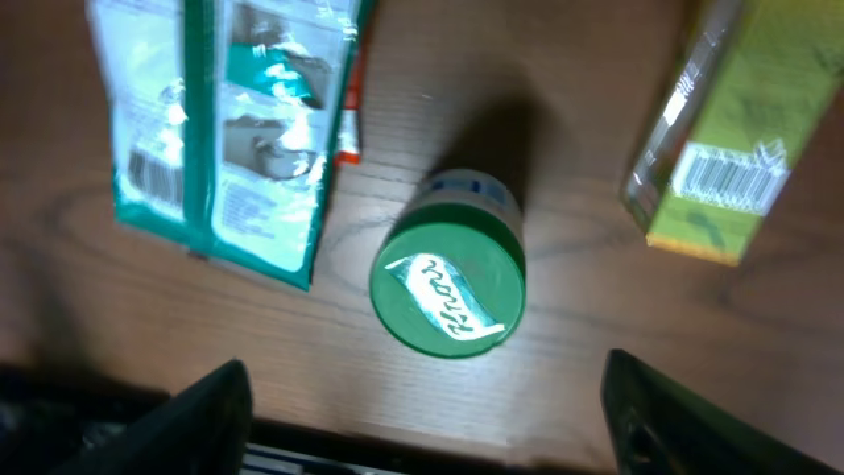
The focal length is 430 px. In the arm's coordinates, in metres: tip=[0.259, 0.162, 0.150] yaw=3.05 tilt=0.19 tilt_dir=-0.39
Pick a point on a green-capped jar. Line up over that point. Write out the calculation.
Green-capped jar: at (446, 277)
Spot straight below the gripper: (455, 257)
Gap right in the picture ≈ -0.003 m
Gap up in the picture ≈ -0.008 m
Picture right, in the arm's axes = (cos(yaw), sin(yaw)) = (cos(3.05), sin(3.05)) = (-0.996, 0.091)
Picture up, in the arm's axes = (-sin(yaw), cos(yaw)) = (-0.091, -0.996)
Move = gap right · picture right + gap up · picture up = -0.003 · (-0.996, 0.091) + (-0.008) · (-0.091, -0.996) = (0.004, 0.008) m
New position = tip + move = (0.259, 0.162) + (0.004, 0.008) = (0.263, 0.170) m
Length of the move = √(0.004² + 0.008²) = 0.009 m
Lined up before the move (within 0.02 m)? 0.009 < 0.02, so yes
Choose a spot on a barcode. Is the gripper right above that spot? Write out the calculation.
Barcode: at (722, 178)
Spot straight below the gripper: (455, 257)
Gap right in the picture ≈ 0.099 m
Gap up in the picture ≈ 0.028 m
Picture right, in the arm's axes = (cos(yaw), sin(yaw)) = (cos(3.05), sin(3.05)) = (-0.996, 0.091)
Picture up, in the arm's axes = (-sin(yaw), cos(yaw)) = (-0.091, -0.996)
Move = gap right · picture right + gap up · picture up = 0.099 · (-0.996, 0.091) + 0.028 · (-0.091, -0.996) = (-0.101, -0.019) m
New position = tip + move = (0.259, 0.162) + (-0.101, -0.019) = (0.158, 0.143) m
Length of the move = √((-0.101)² + (-0.019)²) = 0.103 m
Lined up (within 0.02 m)? 0.103 ≥ 0.02, so no
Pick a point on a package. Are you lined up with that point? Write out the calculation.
Package: at (745, 104)
Spot straight below the gripper: (455, 257)
Gap right in the picture ≈ 0.100 m
Gap up in the picture ≈ 0.055 m
Picture right, in the arm's axes = (cos(yaw), sin(yaw)) = (cos(3.05), sin(3.05)) = (-0.996, 0.091)
Picture up, in the arm's axes = (-sin(yaw), cos(yaw)) = (-0.091, -0.996)
Move = gap right · picture right + gap up · picture up = 0.100 · (-0.996, 0.091) + 0.055 · (-0.091, -0.996) = (-0.105, -0.046) m
New position = tip + move = (0.259, 0.162) + (-0.105, -0.046) = (0.154, 0.116) m
Length of the move = √((-0.105)² + (-0.046)²) = 0.115 m
Lined up (within 0.02 m)? 0.115 ≥ 0.02, so no
